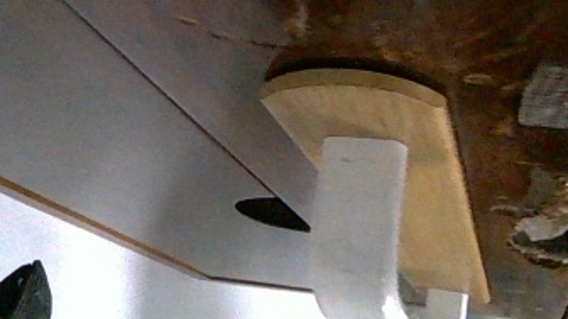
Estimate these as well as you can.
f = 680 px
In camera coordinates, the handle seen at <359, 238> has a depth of eleven centimetres.
